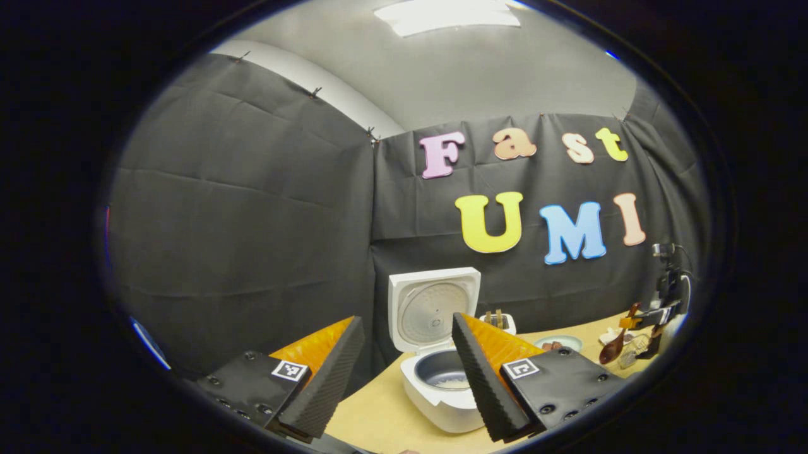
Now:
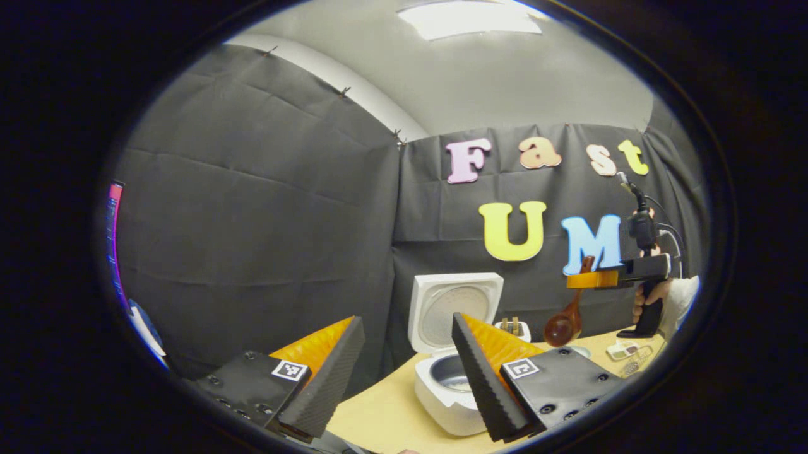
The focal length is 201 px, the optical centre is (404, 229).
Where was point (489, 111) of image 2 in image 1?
[464, 105]
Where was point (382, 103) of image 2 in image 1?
[356, 103]
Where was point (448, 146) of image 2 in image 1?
[422, 141]
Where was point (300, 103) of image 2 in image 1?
[270, 107]
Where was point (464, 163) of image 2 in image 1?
[439, 157]
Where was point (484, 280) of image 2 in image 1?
[460, 276]
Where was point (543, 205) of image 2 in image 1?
[519, 196]
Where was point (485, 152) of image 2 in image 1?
[459, 146]
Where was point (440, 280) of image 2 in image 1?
[415, 278]
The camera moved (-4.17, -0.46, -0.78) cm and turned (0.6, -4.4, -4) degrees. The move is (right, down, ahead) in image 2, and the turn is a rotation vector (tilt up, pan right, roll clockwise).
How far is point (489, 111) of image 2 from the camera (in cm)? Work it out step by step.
Match in image 1: (464, 105)
Lens distortion: too large to triangulate
Depth by eye ≈ 219.2 cm
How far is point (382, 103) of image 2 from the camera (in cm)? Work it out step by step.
Match in image 1: (356, 103)
Lens distortion: too large to triangulate
Depth by eye ≈ 223.9 cm
